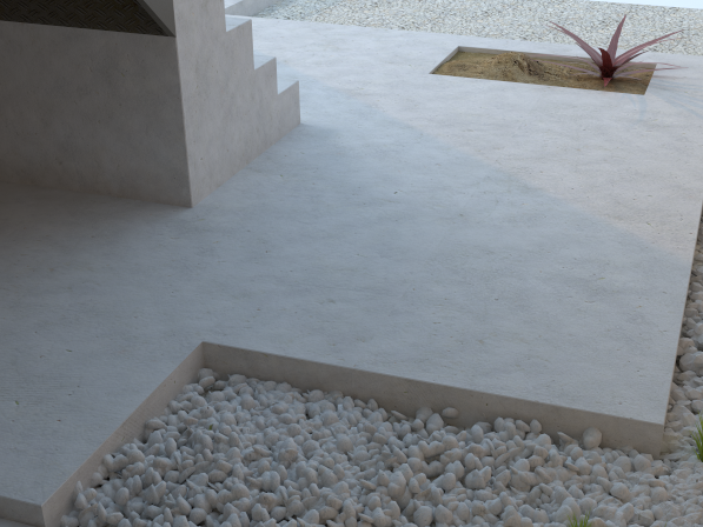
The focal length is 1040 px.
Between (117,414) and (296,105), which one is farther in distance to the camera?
(296,105)

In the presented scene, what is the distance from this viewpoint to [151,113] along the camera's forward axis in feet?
11.3

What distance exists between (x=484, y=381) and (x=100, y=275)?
1.23m

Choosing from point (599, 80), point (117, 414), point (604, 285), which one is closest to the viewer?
point (117, 414)

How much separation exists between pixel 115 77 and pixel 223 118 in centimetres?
41

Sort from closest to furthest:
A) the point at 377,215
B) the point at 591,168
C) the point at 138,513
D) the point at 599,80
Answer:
1. the point at 138,513
2. the point at 377,215
3. the point at 591,168
4. the point at 599,80

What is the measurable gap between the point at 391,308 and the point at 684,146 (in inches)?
69.5

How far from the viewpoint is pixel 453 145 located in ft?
13.4

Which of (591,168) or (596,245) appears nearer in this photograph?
(596,245)

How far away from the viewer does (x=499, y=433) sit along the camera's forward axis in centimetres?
246

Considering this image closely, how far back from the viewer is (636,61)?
203 inches

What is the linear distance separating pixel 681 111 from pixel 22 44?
2.67 m

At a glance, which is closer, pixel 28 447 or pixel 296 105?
pixel 28 447

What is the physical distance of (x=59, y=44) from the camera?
3.46 meters

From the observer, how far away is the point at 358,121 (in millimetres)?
4351

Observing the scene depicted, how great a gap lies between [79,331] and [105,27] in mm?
1078

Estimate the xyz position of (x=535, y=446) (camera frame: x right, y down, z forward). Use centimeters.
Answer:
(43, 43, 239)

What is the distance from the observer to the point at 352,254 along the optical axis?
321 centimetres

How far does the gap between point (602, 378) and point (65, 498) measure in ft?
4.24

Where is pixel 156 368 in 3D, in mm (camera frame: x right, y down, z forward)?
(-490, 266, 2639)

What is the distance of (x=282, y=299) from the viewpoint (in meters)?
2.96

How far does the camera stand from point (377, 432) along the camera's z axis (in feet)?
8.22

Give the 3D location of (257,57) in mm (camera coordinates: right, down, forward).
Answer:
(-358, -789, 4017)
